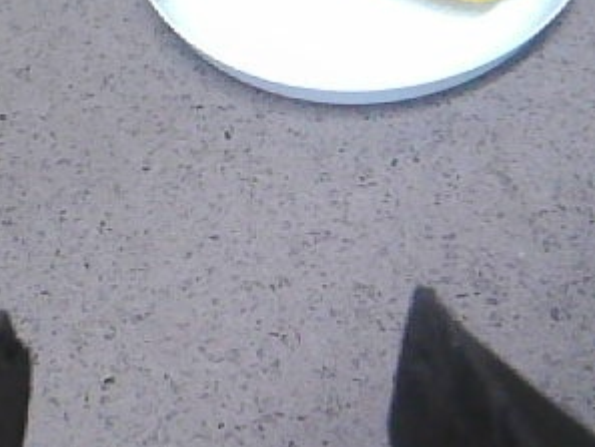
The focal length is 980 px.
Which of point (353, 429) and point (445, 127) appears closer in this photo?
point (353, 429)

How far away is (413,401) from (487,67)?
25.8 cm

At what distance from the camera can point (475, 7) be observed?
0.385 m

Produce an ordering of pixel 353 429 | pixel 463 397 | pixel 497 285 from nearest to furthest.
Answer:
pixel 463 397
pixel 353 429
pixel 497 285

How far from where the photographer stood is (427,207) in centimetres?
34.4

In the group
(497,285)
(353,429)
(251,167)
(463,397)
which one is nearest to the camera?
(463,397)

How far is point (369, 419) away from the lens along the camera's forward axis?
1.002 feet

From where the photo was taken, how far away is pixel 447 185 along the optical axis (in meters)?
0.348

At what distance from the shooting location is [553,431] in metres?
0.093

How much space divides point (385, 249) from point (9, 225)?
133mm

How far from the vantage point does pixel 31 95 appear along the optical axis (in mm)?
375

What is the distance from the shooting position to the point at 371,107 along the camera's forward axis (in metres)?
0.367

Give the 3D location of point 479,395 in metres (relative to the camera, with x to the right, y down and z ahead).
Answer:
(0.018, 0.017, 0.101)

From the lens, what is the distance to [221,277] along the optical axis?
1.089 ft

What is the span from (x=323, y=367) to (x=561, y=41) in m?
0.161

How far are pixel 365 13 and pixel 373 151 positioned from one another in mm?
64

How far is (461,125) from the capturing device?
0.362 m

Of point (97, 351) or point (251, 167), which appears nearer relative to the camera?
point (97, 351)

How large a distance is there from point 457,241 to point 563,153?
0.053 m

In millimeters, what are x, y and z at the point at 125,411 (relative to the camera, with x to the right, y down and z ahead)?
(-54, 59, 308)

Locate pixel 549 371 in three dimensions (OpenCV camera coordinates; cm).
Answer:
(7.6, 4.5, 31.3)

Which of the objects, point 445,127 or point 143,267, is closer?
point 143,267

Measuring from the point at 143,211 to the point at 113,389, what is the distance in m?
0.066
